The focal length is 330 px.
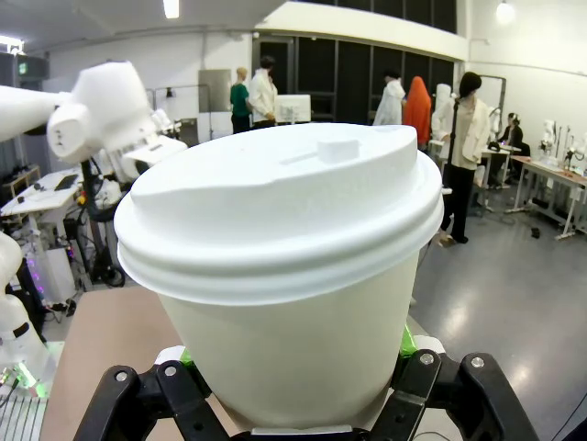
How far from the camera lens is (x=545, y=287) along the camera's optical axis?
94.98 inches

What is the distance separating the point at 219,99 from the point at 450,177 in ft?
14.697

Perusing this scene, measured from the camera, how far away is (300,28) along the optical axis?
5474 mm

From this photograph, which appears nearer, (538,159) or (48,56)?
(538,159)

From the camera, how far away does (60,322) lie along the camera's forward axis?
1934 mm

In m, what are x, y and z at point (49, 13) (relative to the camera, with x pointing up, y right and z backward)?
(2.578, -2.930, -2.592)

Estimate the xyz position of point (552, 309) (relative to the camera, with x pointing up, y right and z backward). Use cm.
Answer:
(-66.8, 215.1, -211.9)

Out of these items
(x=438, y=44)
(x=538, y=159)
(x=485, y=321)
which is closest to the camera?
(x=485, y=321)

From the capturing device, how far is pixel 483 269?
2736 mm

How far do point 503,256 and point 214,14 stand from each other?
5.131m

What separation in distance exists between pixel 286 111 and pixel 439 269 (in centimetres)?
340.5

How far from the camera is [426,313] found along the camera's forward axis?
7.185ft

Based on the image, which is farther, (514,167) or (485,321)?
(514,167)

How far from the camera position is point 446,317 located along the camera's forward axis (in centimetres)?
214.6

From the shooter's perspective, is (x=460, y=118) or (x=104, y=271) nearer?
(x=104, y=271)

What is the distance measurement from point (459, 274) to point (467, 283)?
14.1 cm

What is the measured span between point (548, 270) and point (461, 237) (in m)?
1.030

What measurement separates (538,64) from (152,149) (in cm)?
741.4

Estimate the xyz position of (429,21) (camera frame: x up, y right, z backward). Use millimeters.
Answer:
(4524, 2992, -5920)

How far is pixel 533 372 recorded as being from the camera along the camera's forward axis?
1.576 metres

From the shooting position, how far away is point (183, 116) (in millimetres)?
5751

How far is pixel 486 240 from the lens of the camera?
10.812ft

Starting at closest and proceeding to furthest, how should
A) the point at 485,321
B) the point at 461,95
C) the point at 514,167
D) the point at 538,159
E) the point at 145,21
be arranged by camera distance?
the point at 485,321, the point at 461,95, the point at 538,159, the point at 145,21, the point at 514,167
